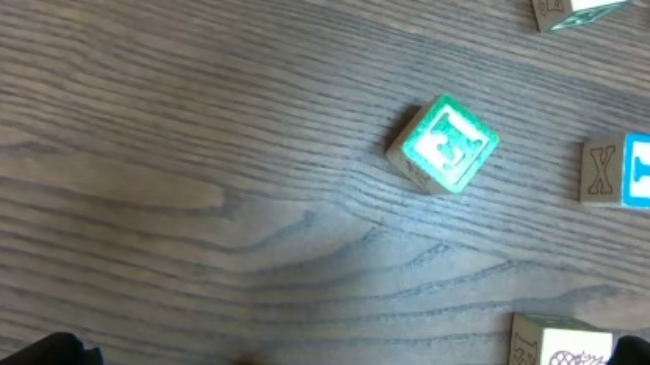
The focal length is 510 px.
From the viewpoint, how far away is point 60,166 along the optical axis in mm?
218

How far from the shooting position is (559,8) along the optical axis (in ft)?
0.714

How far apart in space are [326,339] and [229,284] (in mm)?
49

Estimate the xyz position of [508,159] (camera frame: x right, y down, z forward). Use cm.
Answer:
(8.5, -1.1, 23.5)

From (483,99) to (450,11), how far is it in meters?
0.044

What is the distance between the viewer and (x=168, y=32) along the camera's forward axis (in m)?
0.225

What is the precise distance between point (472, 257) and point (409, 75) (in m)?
0.088

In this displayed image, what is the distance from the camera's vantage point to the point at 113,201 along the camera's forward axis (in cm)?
21.9

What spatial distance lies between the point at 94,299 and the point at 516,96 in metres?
0.208

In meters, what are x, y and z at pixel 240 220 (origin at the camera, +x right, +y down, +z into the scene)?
(-0.037, 0.016, 0.223)

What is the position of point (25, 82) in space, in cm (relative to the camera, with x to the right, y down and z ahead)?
(-12.8, -4.3, 21.8)

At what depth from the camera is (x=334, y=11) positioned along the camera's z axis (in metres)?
0.231

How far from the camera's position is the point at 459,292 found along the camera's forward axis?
9.03 inches

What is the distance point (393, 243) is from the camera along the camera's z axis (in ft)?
0.748

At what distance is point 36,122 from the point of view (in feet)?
0.715

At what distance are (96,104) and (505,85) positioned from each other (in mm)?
184

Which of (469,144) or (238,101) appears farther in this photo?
(238,101)

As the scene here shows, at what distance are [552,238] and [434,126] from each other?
8.6 cm

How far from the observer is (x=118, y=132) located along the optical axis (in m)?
0.221

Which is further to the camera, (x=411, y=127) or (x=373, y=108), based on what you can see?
(x=373, y=108)

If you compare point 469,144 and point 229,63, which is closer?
point 469,144
